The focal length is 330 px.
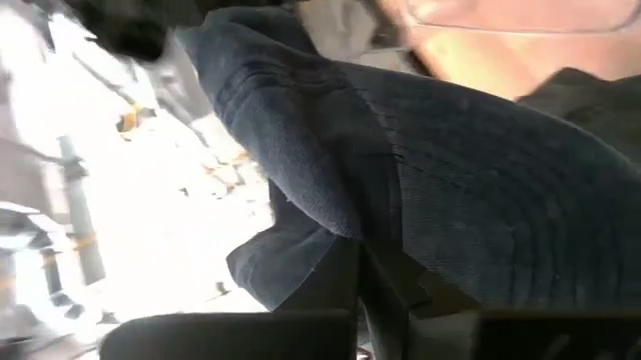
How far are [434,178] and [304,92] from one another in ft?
0.19

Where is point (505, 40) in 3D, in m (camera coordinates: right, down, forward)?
(0.218, -0.171, 0.384)

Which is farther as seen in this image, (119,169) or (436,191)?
(119,169)

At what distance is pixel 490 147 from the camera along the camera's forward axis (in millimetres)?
118

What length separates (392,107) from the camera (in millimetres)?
124

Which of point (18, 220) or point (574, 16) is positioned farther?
point (18, 220)

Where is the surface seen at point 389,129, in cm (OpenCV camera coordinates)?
(2.5, -2.0, 12.2)

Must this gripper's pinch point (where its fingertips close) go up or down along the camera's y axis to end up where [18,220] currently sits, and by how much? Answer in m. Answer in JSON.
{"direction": "down", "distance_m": 0.220}

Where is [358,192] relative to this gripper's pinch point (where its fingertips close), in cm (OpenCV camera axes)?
(0.2, -1.6, 0.1)

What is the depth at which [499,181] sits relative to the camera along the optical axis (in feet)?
0.38

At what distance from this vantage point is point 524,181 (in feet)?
0.38

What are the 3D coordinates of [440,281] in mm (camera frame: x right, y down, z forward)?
(24, 21, 67)

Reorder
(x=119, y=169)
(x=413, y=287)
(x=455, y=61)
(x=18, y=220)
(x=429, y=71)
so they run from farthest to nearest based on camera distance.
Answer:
(x=119, y=169) > (x=18, y=220) > (x=429, y=71) > (x=455, y=61) > (x=413, y=287)

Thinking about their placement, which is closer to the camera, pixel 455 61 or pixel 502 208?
pixel 502 208

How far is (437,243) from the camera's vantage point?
0.365 feet

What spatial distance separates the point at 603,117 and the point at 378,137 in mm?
217

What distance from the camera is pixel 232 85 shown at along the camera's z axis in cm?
12.3

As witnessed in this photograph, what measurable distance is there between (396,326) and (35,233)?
111.42 inches

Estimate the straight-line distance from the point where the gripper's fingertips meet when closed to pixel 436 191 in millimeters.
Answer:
35

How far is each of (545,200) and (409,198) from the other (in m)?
0.05

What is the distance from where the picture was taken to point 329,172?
10.7 centimetres

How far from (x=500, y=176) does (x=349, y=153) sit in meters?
0.06

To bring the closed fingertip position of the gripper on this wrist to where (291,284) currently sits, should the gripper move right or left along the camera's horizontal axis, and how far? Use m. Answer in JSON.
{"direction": "left", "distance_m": 0.022}

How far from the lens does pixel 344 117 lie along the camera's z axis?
12.2 cm

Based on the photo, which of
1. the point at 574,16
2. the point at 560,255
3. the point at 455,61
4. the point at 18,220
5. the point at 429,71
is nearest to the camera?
the point at 560,255

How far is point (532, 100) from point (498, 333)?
0.30 meters

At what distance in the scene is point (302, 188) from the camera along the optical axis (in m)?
0.11
